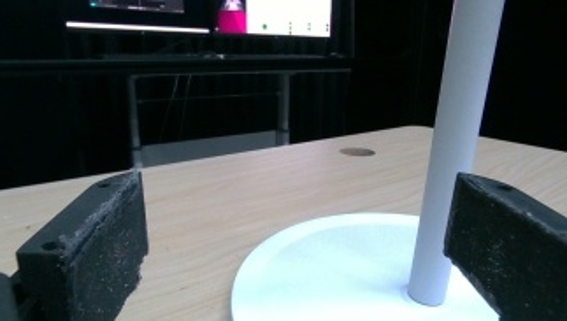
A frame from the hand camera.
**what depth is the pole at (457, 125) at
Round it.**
0.18 meters

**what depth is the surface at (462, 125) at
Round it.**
0.18 meters

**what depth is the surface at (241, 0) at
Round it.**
1.11 meters

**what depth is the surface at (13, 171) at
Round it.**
1.13 meters

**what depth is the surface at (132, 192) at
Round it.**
0.08 meters

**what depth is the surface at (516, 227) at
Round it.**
0.08 meters

